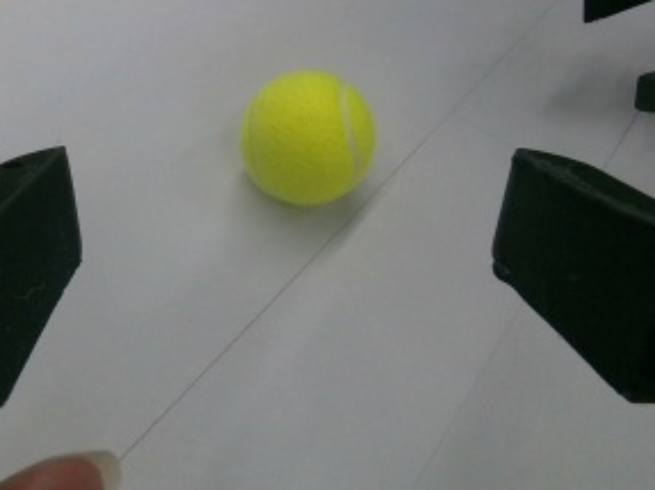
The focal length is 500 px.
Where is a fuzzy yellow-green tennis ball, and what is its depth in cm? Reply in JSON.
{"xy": [306, 135], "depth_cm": 22.2}
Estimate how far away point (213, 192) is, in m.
0.270
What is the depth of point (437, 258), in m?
0.256
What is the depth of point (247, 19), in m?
0.362
